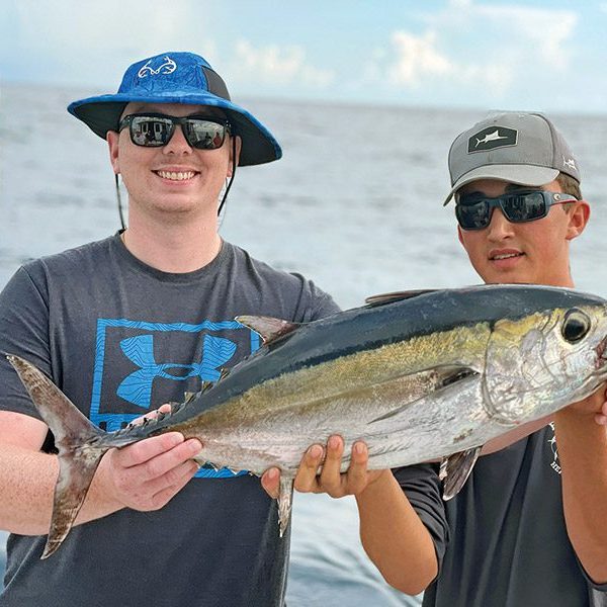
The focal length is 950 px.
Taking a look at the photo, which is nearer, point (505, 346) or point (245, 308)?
point (505, 346)

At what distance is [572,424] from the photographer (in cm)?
276

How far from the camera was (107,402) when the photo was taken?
320 cm

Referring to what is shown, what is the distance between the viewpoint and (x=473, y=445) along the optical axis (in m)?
2.54

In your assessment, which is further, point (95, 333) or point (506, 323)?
point (95, 333)

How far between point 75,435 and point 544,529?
5.03 ft

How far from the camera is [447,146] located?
44406 millimetres

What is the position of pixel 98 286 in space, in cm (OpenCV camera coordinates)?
(-71, -6, 329)

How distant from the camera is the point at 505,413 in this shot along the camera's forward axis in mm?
2473

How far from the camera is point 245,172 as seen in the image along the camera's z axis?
1145 inches

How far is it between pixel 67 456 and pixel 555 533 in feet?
5.18

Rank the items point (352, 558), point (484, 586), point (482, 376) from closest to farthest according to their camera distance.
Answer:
point (482, 376)
point (484, 586)
point (352, 558)

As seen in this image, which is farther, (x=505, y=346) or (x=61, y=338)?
(x=61, y=338)

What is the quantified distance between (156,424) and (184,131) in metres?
1.11

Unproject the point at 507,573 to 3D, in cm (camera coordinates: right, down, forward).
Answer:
(67, 88, 311)

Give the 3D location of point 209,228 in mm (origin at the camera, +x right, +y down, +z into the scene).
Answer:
(-339, -273, 3436)

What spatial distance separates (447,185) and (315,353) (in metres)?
27.1

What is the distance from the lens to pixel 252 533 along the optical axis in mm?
3238

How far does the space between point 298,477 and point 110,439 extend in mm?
556

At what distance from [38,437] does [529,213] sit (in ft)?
6.02

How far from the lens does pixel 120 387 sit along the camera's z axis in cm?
321

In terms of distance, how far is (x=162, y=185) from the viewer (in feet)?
10.8

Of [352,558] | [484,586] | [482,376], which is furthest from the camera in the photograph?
[352,558]
